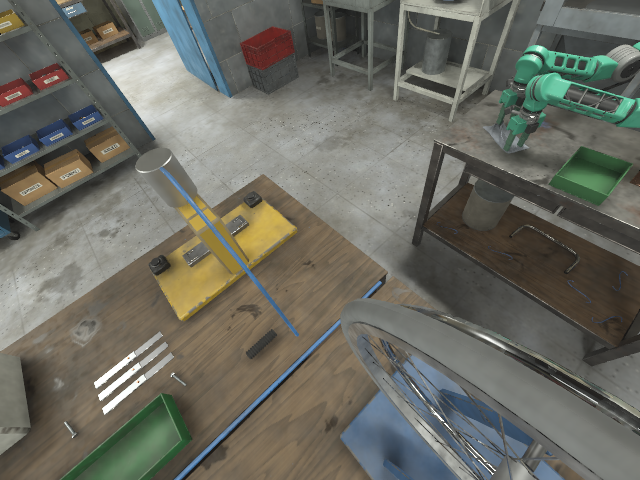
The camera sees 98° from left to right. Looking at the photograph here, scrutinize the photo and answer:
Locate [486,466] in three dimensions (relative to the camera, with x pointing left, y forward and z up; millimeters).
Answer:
(-321, 536, -436)

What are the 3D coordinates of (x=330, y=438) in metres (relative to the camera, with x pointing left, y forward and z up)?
(-0.026, 0.686, -0.489)

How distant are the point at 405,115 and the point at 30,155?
333.3 cm

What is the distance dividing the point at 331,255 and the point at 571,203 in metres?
0.874

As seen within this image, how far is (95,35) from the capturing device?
505.9 centimetres

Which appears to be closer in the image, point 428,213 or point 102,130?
point 428,213

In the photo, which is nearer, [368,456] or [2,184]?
[368,456]

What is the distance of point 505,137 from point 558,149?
7.64 inches

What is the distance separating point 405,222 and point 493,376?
195.2 cm

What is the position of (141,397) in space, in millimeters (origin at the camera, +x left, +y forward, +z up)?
(516, 804, -455)

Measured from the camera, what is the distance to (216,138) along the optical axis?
3041 mm

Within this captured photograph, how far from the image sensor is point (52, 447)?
76.3cm

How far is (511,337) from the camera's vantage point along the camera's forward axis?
1.521 metres

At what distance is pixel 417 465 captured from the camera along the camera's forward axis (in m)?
0.619

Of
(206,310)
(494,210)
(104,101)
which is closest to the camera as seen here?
(206,310)

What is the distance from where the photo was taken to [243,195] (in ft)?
4.015

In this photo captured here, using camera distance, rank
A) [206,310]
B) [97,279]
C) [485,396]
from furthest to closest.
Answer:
1. [97,279]
2. [206,310]
3. [485,396]

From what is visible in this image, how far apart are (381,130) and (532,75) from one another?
1.740 meters

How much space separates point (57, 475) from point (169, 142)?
3.121 meters

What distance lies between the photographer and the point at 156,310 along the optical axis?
95.9cm

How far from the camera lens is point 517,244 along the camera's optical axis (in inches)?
61.26

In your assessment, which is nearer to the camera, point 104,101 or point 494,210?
point 494,210

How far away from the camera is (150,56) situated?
4755 millimetres
